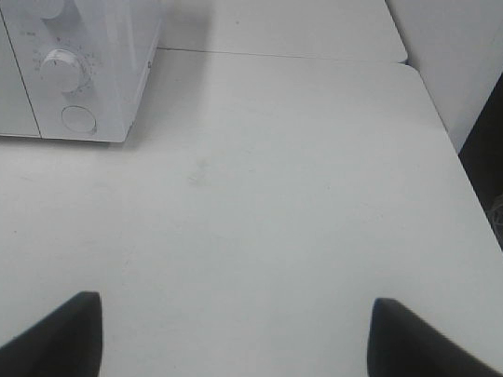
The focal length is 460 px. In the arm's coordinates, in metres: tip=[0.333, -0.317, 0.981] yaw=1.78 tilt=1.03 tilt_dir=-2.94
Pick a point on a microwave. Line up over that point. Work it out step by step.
Microwave: at (39, 69)
Going straight down, the gripper lands: below the image
Gap right in the image ≈ -0.186 m
Gap up in the image ≈ 0.342 m
Image right, in the arm's axes = (cos(yaw), sin(yaw)) = (cos(1.78), sin(1.78)) = (-0.208, 0.978)
Image up, in the arm's axes = (-sin(yaw), cos(yaw)) = (-0.978, -0.208)
Move = gap right × image right + gap up × image up = -0.186 × (-0.208, 0.978) + 0.342 × (-0.978, -0.208) = (-0.296, -0.253) m
Target = tip + move = (0.333, -0.317) + (-0.296, -0.253) = (0.037, -0.570) m
Length of the move = √((-0.296)² + (-0.253)²) = 0.389 m
Lined up before moving (within 0.02 m)? 0.389 ≥ 0.02, so no
